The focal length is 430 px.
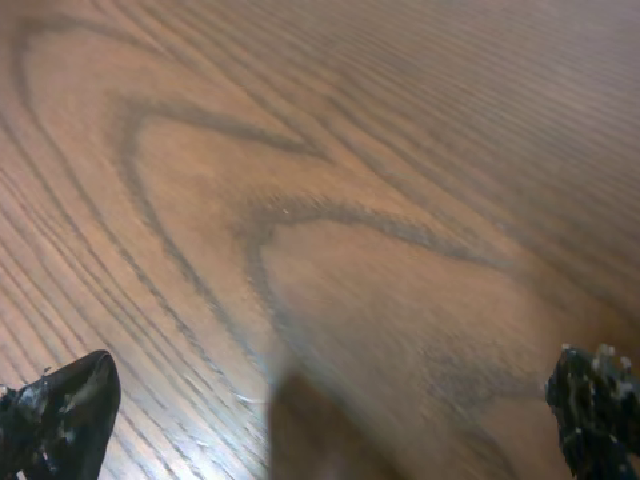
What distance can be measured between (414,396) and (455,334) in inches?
1.00

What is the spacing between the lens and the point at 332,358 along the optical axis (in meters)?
0.149

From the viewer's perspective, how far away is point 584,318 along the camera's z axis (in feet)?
0.469

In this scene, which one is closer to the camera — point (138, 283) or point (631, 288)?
point (631, 288)

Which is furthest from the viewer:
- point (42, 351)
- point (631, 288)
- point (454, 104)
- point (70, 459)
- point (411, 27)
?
point (411, 27)

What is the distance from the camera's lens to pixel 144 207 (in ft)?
0.618

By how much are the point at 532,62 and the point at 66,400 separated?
0.215 m

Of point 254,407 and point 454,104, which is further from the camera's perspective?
point 454,104

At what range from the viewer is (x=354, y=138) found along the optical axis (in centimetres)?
18.9

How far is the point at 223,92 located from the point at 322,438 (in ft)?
0.531

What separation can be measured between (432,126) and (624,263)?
9.0 cm

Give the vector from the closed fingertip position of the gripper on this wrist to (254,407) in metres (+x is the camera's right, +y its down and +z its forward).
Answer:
(-0.024, 0.022, 0.051)

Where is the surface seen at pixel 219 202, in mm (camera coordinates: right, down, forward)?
(-43, -16, 184)

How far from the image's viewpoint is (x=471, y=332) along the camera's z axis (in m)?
0.146

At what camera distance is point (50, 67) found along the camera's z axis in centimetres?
23.9

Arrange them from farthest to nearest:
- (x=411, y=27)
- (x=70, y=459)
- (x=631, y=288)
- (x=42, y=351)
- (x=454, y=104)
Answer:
(x=411, y=27) → (x=454, y=104) → (x=42, y=351) → (x=631, y=288) → (x=70, y=459)

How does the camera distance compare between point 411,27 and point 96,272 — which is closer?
point 96,272

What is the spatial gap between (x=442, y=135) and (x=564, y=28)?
86 millimetres

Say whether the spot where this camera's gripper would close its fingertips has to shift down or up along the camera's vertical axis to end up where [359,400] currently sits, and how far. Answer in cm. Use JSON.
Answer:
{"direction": "down", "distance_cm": 1.8}

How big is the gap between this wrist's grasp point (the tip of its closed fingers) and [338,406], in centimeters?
5.2

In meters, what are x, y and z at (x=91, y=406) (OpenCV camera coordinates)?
(-0.044, 0.032, 0.084)

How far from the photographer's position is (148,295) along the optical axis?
0.169 meters

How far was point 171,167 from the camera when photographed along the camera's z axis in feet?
0.643

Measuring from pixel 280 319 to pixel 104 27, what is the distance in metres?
0.208

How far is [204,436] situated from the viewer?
14.4 cm

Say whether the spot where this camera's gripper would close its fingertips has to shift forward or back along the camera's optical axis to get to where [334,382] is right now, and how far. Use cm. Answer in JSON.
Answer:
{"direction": "forward", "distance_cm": 5.1}

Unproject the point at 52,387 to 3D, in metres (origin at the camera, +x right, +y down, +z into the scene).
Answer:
(-0.046, 0.025, 0.074)
